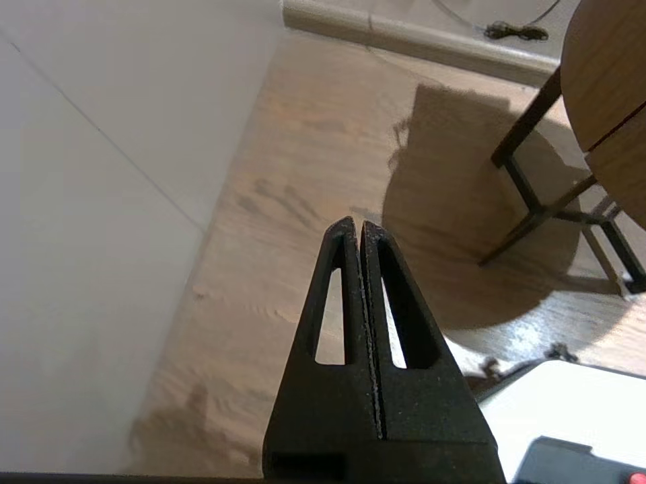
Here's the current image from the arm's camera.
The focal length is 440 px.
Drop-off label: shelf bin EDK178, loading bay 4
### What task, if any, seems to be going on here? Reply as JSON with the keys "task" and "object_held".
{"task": "none clear; the gripper is just pointing down over the room", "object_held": null}

### Taking depth into account, what's the distance between the spot at pixel (67,414) and the wooden floor located at (307,174) in millimeters?
615

### Which would the camera see as farther away: the spot at pixel (153,411) or the wooden floor located at (307,174)?
wooden floor located at (307,174)

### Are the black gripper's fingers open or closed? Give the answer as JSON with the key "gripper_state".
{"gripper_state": "closed"}

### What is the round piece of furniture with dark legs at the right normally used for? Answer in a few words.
Putting things on or sitting on

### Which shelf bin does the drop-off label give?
The label gives shelf bin EDK178.

